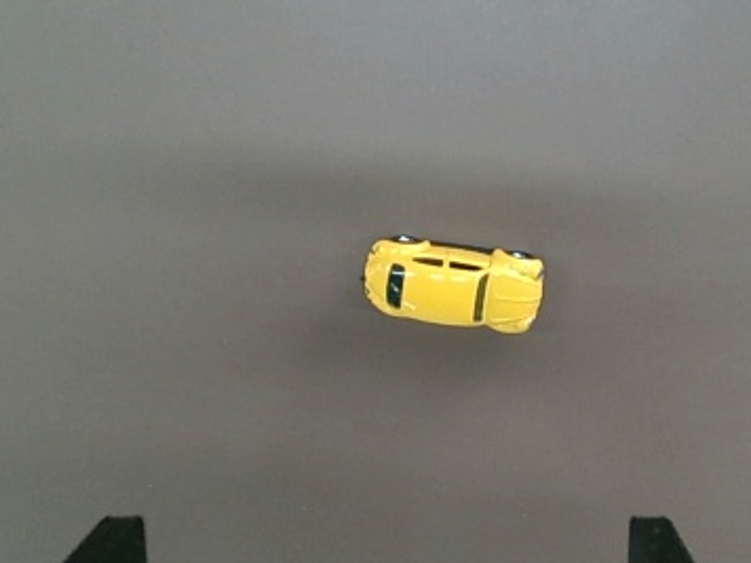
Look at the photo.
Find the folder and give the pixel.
no folder in this image
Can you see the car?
yes
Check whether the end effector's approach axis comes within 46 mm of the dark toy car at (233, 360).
no dark toy car in this image
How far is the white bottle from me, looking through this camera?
not found
